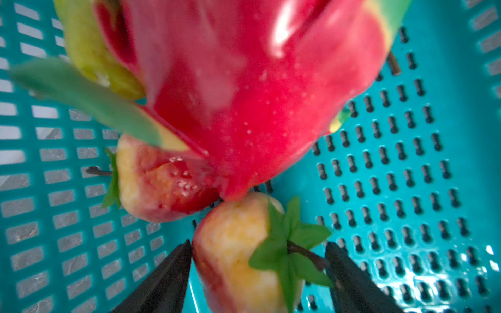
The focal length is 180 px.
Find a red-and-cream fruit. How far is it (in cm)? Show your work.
Location: (162, 192)
Edge pixels: (118, 171), (210, 203)
Apparent size = sqrt((210 - 118)**2 + (203 - 171)**2) = 97 px
True size ~ 5.0 cm
Depth = focal length * true size / apparent size = 180 * 5.0 / 97 = 9.3 cm
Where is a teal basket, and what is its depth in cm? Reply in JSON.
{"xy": [399, 180], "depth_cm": 10.4}
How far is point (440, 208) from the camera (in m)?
0.100
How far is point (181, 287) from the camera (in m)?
0.080
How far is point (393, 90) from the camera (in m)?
0.104
